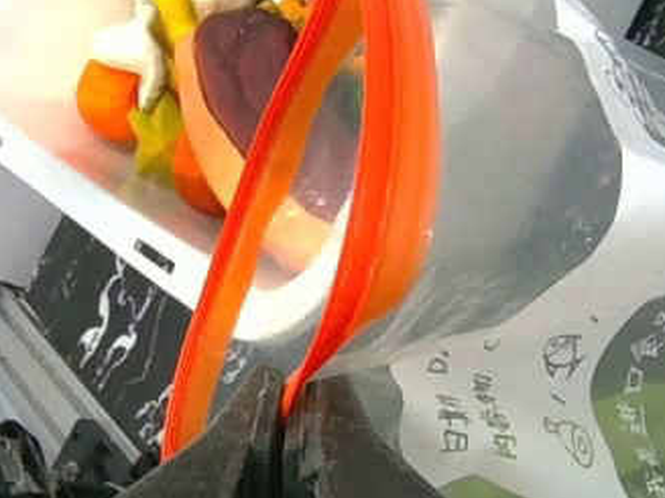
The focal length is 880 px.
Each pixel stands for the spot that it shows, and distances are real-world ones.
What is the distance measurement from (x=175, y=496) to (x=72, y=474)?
20.47 inches

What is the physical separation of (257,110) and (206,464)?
15.81 inches

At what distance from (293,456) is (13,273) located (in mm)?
745

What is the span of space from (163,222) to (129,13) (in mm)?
278

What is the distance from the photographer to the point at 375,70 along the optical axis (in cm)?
13.0

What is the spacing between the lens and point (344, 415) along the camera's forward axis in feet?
0.38

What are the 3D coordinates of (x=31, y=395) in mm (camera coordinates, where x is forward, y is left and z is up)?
(708, 242, -118)

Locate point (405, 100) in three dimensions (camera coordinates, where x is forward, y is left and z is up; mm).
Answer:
(125, -10, 21)

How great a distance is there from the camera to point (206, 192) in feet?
1.70

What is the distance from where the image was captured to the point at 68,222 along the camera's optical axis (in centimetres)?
74.6

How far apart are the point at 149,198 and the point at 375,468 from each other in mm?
421

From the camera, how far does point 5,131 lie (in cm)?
54.7

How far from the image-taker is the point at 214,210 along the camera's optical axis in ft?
1.70

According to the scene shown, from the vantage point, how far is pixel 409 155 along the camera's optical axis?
122mm

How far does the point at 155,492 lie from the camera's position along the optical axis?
9.1 centimetres

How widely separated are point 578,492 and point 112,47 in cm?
51.2

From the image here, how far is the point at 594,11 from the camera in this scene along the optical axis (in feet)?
1.35

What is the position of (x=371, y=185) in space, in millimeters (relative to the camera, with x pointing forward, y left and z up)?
(122, -5, 9)
